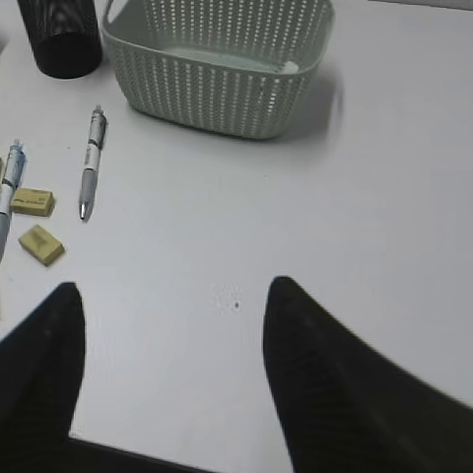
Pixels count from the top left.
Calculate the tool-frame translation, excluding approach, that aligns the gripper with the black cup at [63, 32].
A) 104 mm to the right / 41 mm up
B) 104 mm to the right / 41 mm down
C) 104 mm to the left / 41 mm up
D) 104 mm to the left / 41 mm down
C) 104 mm to the left / 41 mm up
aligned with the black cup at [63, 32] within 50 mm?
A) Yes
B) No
B) No
